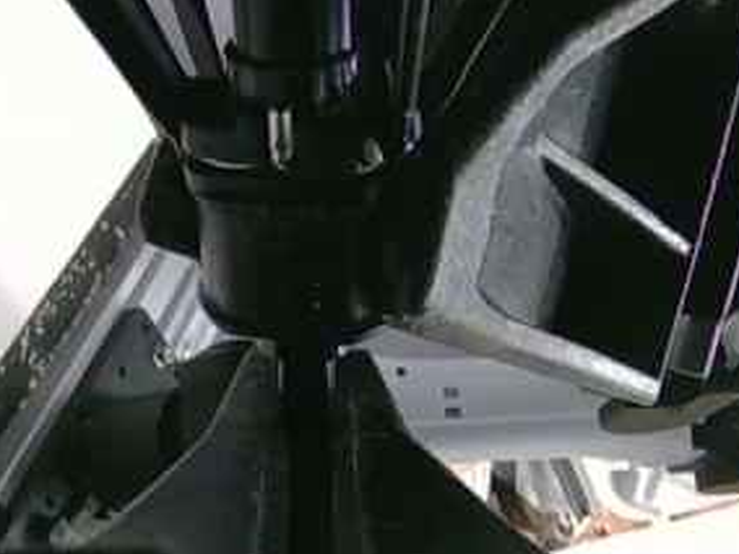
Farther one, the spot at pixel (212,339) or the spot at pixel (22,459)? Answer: spot at pixel (212,339)
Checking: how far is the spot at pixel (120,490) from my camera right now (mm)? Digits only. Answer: 540
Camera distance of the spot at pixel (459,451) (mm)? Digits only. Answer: 500
